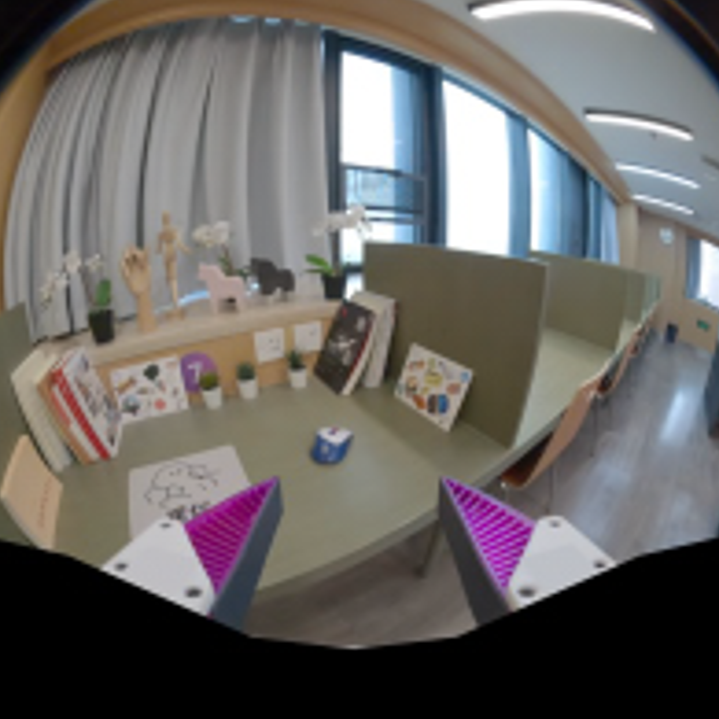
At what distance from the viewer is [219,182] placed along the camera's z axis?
3.280ft

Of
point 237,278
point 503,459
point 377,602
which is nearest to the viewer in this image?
point 503,459

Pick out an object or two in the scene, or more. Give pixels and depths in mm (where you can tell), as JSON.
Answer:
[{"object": "small blue box", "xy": [333, 444], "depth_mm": 619}, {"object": "window", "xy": [440, 149]}, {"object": "green desk", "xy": [366, 499], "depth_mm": 528}, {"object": "green partition", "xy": [532, 315], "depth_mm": 529}]

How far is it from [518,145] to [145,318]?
284.0cm

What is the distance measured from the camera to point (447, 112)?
62.81 inches

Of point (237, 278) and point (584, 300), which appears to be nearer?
point (237, 278)

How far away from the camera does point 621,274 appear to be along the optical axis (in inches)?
40.82

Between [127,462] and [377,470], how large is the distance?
1.837 feet

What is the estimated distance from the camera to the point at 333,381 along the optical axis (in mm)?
907

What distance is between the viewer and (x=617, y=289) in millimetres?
1073

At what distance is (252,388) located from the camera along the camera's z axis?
84.8cm

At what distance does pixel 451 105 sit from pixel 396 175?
33.02 inches

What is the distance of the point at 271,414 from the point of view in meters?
0.782

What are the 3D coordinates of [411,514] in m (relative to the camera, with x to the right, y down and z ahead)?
(0.087, 0.259, 0.493)

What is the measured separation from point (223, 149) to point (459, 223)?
149.4 centimetres

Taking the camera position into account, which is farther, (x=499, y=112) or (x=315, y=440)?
(x=499, y=112)

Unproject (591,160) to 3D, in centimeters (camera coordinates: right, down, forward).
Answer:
(270.9, -229.2, 238.1)

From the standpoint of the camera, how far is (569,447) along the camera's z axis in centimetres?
165.7
